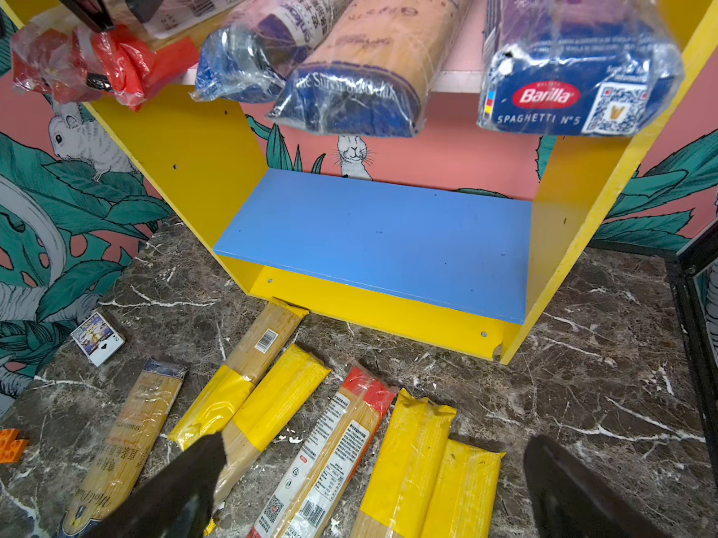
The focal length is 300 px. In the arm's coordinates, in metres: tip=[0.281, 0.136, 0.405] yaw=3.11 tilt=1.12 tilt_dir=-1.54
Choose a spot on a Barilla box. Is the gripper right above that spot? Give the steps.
Barilla box: pixel (575, 100)
Going straight down, the gripper lands at: (407, 503)
Error right in the picture ~ 0.090 m
Error up in the picture ~ 0.117 m
Picture right, in the arm's axes = (cos(yaw), sin(yaw)) = (cos(3.11), sin(3.11)) = (-1.000, 0.032)
Picture up, in the arm's axes = (-sin(yaw), cos(yaw)) = (-0.032, -1.000)
Move = error right * picture right + error up * picture up = 0.090 * (-1.000, 0.032) + 0.117 * (-0.032, -1.000) = (-0.094, -0.114) m
Target = tip + move = (0.281, 0.136) + (-0.094, -0.114) = (0.187, 0.022) m
Length of the move = sqrt((-0.094)**2 + (-0.114)**2) = 0.148 m
Lined up (within 0.02 m)? 0.148 >= 0.02, so no
